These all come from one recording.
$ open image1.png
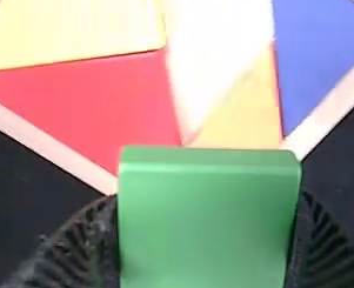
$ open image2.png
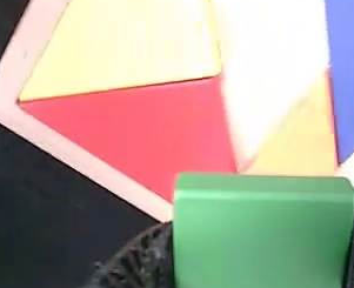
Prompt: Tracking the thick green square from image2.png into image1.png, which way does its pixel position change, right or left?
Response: Left.

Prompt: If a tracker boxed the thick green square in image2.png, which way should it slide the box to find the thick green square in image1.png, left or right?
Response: Left.

